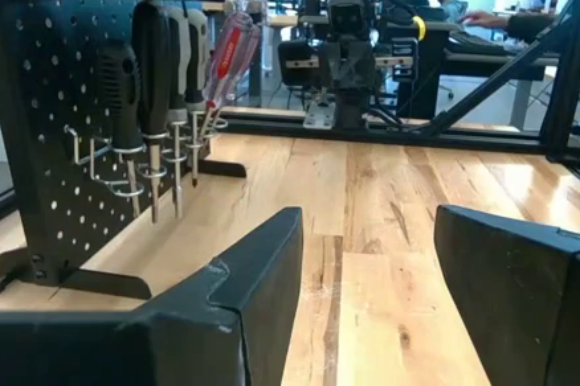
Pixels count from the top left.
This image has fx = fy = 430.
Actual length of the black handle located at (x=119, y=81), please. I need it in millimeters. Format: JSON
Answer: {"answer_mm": 80}
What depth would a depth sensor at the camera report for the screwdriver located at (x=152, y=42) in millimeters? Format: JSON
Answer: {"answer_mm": 327}
